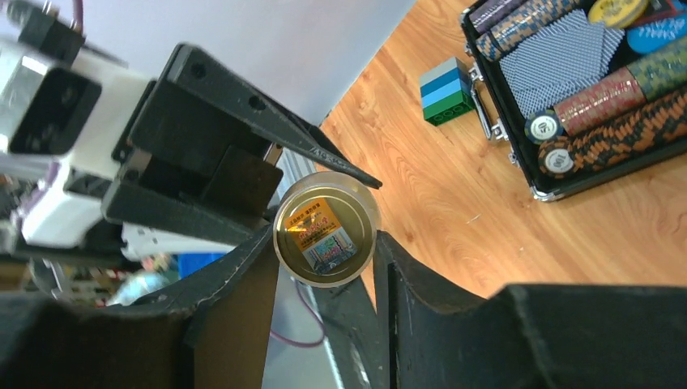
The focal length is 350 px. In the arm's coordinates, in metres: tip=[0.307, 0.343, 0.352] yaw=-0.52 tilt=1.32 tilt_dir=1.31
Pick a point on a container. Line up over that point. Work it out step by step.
Container: pixel (330, 190)
Where the gripper would land: (326, 234)
Gap right in the image ≈ 0.017 m
Gap up in the image ≈ 0.012 m
Image right, in the arm's axes = (cos(yaw), sin(yaw)) = (cos(-0.52), sin(-0.52)) = (0.868, -0.497)
Image up, in the arm's axes = (-sin(yaw), cos(yaw)) = (0.497, 0.868)
Move = gap right × image right + gap up × image up = 0.017 × (0.868, -0.497) + 0.012 × (0.497, 0.868) = (0.021, 0.002) m
Target = tip + move = (0.307, 0.343) + (0.021, 0.002) = (0.328, 0.345) m
Length of the move = √(0.021² + 0.002²) = 0.021 m
Lined up to begin with (within 0.02 m)? 0.021 ≥ 0.02, so no
